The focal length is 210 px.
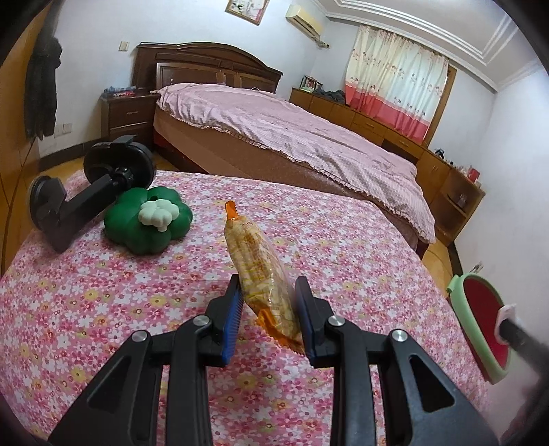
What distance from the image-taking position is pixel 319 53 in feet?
8.959

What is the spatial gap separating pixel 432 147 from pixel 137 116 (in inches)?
144.58

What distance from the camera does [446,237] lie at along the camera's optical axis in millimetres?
1819

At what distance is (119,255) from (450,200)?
275.8 cm

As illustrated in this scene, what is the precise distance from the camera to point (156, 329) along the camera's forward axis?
0.122m

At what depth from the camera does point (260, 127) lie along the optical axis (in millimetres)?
986

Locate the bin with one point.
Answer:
[480,315]

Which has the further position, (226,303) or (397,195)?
(397,195)

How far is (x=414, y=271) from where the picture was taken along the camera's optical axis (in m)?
0.260

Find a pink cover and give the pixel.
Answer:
(292,137)

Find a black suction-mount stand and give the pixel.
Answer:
(89, 195)

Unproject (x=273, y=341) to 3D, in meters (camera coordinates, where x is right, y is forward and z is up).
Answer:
(0.001, 0.141, -0.085)

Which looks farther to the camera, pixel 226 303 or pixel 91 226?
pixel 91 226

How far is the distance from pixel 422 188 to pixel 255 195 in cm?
293.2

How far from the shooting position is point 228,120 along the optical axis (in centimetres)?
102.3

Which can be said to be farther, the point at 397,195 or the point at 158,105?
the point at 158,105

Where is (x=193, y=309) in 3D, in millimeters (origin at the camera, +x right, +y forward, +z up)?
(-60, 145, -63)

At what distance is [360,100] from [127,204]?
3485mm

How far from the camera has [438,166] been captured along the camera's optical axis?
2.054 m

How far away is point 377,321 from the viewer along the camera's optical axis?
17.8 cm
